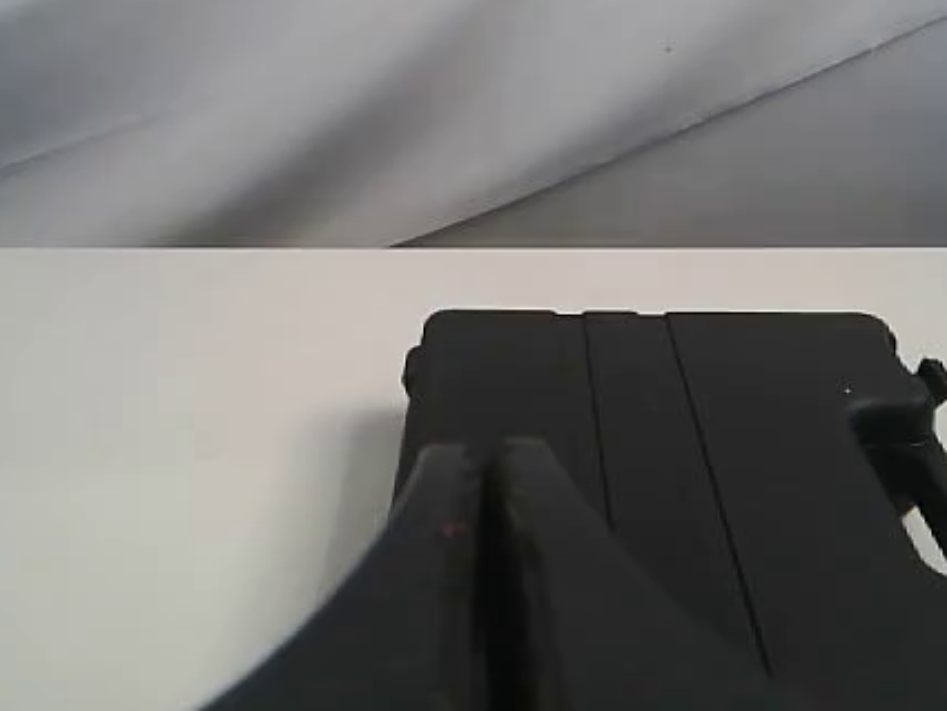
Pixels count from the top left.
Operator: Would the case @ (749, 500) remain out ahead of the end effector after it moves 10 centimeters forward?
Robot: Yes.
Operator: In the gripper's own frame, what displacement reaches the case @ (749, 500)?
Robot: 8.8 centimeters right, 12.3 centimeters down, 20.8 centimeters forward.
